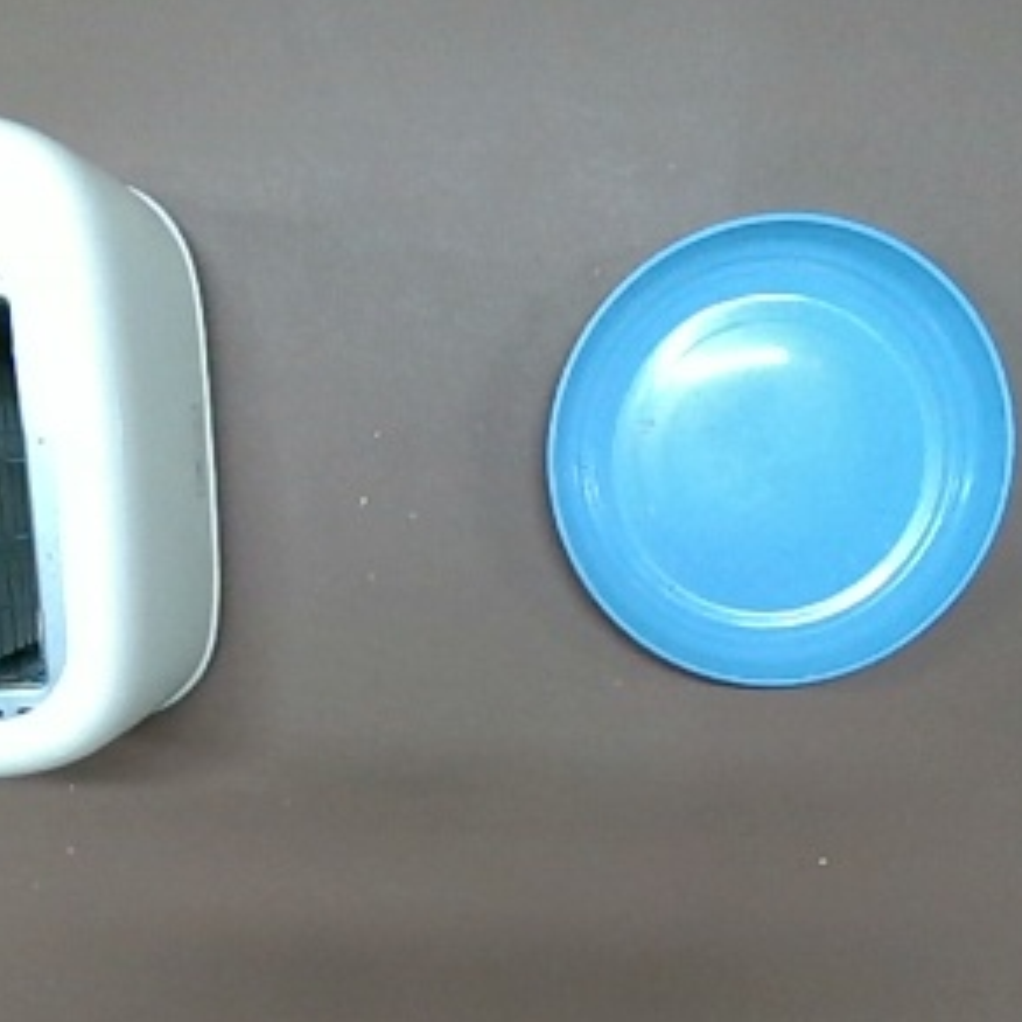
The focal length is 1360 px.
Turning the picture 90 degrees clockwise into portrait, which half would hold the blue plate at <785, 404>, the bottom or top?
Bottom.

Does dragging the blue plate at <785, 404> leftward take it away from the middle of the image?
No.

